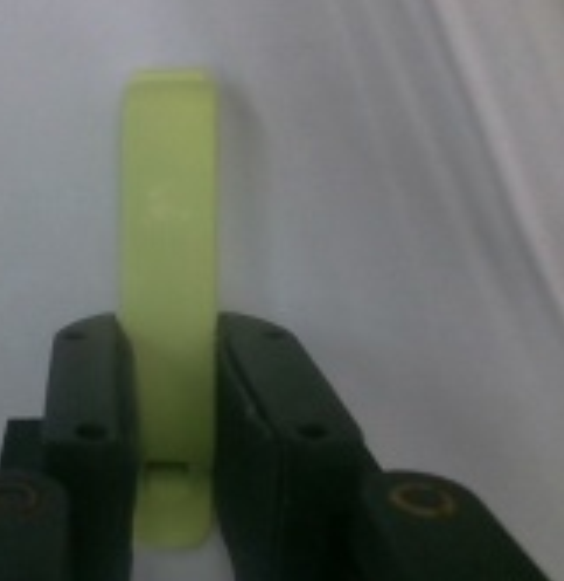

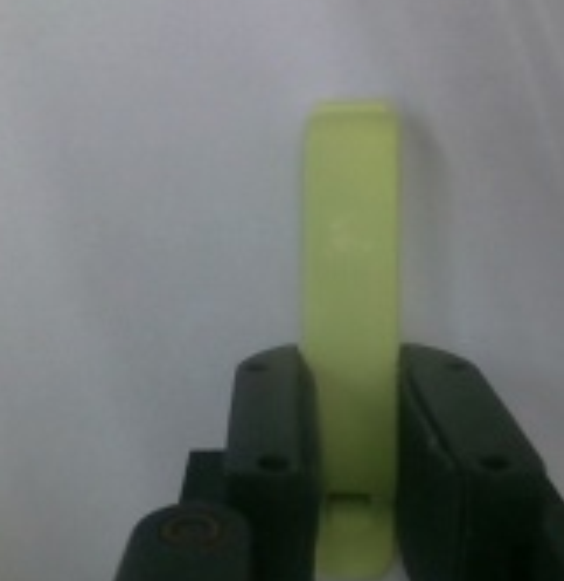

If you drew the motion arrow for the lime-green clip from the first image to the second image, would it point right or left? right
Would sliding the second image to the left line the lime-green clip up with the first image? yes
